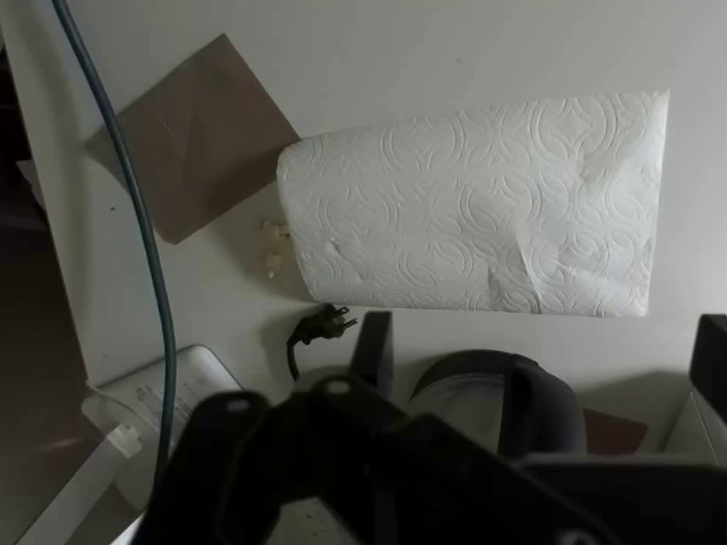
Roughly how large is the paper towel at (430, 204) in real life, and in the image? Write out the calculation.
Actual span ≈ 28.2 cm
Edge pixels: (282, 204), (657, 204)
Span in pixels = 657 - 282 = 375 px
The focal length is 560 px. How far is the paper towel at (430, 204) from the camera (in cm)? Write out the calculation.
Distance = focal length · actual span / span in pixels = 560 · 28.2 / 375 = 42.1 cm
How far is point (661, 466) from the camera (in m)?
0.095
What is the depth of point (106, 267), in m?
0.533
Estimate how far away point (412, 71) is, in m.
0.403
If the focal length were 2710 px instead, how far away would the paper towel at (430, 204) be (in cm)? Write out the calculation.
Distance = focal length · actual span / span in pixels = 2710 · 28.2 / 375 = 203.8 cm
